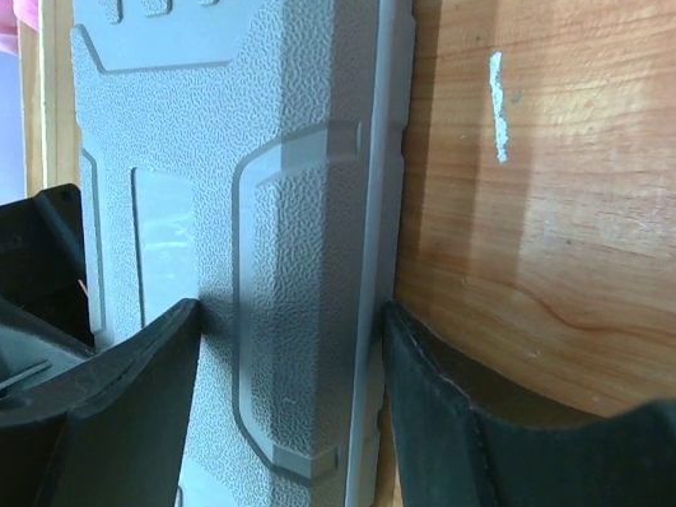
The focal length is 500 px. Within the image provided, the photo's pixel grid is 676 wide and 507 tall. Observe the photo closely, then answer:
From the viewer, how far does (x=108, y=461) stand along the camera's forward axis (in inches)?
2.91

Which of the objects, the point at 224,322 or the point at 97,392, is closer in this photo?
the point at 97,392

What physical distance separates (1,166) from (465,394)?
0.81 m

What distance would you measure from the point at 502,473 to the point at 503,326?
7.5cm

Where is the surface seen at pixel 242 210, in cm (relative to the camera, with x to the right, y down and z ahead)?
(-2.4, -1.1, 12.5)

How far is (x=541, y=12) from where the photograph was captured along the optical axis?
0.358 ft

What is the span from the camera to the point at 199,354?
141mm

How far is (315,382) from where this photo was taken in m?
0.13

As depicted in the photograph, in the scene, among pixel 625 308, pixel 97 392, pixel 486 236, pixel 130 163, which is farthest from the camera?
pixel 130 163

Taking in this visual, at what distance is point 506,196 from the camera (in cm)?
12.2

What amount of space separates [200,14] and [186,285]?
0.245ft

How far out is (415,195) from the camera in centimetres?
14.5

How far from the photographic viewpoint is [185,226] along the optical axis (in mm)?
141

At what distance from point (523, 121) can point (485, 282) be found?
40 mm

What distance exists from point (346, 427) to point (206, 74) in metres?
0.10

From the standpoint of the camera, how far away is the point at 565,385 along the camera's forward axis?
11.4 cm

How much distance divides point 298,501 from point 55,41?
16.89 inches

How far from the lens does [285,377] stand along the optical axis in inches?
5.03

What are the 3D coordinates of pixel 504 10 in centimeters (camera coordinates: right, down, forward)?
(3.9, -5.7, 11.6)

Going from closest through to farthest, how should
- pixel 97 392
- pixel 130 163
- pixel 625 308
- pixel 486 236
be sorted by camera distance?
pixel 97 392 < pixel 625 308 < pixel 486 236 < pixel 130 163

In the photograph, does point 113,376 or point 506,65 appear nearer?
point 113,376

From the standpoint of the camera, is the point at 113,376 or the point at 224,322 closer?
the point at 113,376

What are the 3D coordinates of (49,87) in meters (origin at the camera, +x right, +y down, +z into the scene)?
(-0.257, -0.148, 0.424)
